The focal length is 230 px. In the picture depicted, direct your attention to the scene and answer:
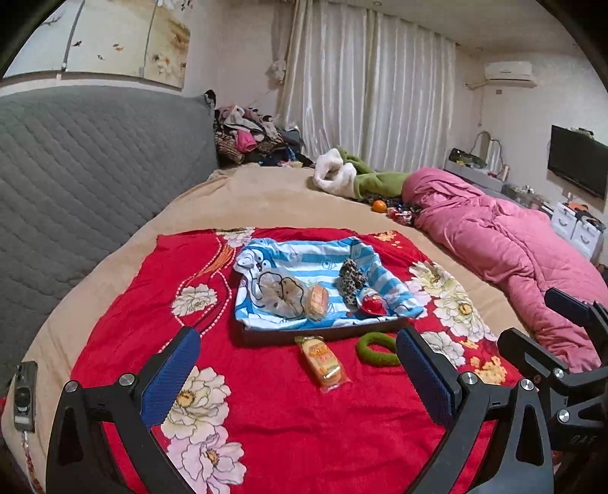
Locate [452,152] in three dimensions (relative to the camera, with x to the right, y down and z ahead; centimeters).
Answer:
(210.6, -150.0, 251.2)

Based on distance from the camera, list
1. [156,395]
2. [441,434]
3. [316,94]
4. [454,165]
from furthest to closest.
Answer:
[454,165] → [316,94] → [441,434] → [156,395]

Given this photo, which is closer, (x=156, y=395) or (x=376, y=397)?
(x=156, y=395)

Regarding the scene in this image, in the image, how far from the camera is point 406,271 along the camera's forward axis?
1.891 ft

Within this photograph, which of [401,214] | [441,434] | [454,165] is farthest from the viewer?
[454,165]

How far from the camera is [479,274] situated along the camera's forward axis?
0.610m

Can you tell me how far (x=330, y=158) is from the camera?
117.8 centimetres

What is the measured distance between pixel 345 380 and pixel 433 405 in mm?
277

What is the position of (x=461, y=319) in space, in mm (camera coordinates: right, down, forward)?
(350, 129, 413)

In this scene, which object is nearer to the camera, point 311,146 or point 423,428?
point 423,428

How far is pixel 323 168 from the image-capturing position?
1.188 m

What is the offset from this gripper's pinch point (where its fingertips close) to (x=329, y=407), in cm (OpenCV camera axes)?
(4.0, 16.5, 14.2)

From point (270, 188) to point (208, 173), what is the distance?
0.601m

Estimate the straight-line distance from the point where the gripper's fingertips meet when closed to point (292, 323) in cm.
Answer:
25.2

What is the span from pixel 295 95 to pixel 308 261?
7.919ft

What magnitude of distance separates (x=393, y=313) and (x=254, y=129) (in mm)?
1909

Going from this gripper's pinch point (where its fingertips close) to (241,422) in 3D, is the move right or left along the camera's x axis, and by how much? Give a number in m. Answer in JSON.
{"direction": "left", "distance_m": 0.076}

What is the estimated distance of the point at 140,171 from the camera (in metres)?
0.726

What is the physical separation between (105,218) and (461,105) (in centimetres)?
380.2

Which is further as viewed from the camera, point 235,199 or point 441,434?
point 235,199

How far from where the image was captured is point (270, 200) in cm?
98.8

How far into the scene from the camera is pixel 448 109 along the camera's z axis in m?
2.162

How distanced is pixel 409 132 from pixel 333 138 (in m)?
1.017

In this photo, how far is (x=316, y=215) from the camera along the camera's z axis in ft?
2.896

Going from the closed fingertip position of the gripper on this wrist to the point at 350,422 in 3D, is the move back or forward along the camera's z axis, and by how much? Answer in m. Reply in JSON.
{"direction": "forward", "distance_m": 0.120}

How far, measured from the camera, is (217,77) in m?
1.810

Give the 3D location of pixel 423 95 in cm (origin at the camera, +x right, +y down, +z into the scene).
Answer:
(154.0, -206.6, 210.8)
